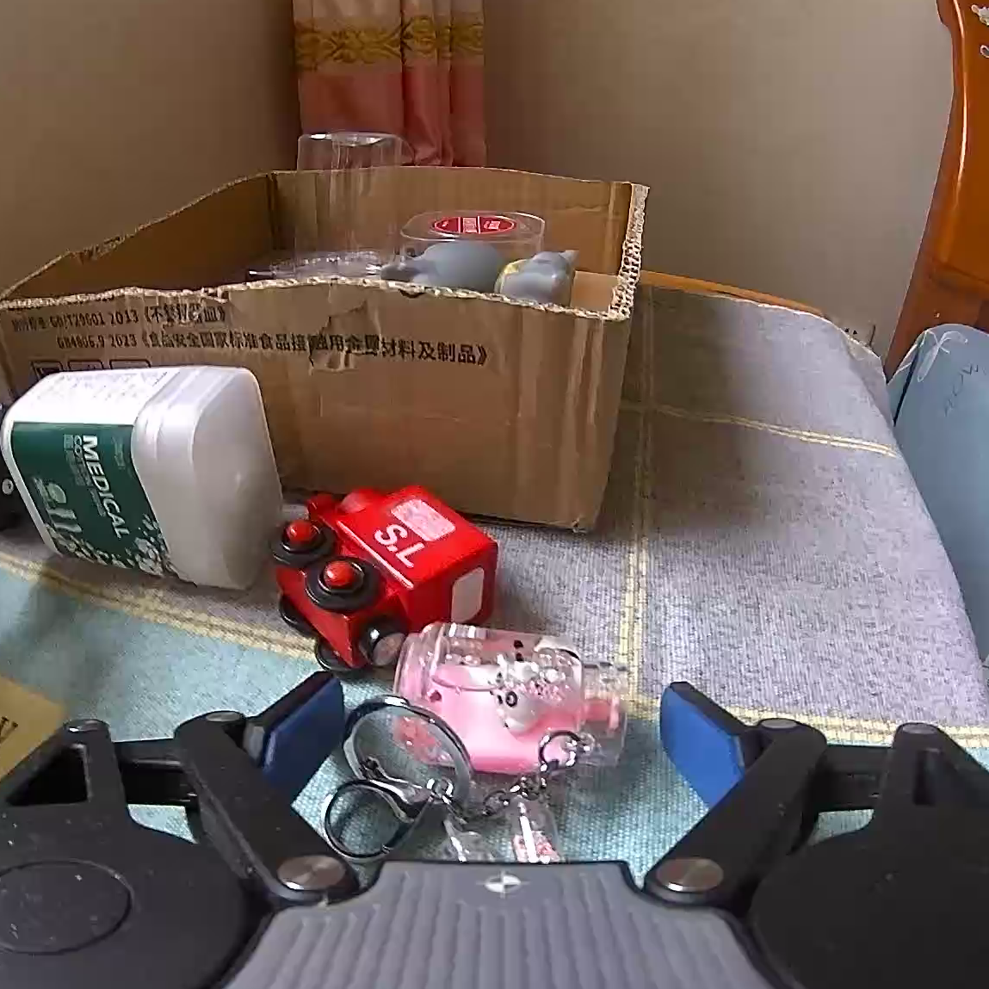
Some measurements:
(1) Does dragging the white medical bottle at 138,474 leftward take it away from the middle of the image?
Solution: yes
(2) Suppose the red toy train at 387,573 was accidentally set down in the white medical bottle at 138,474's spot. To return it, should it go right or left in this view?
Solution: right
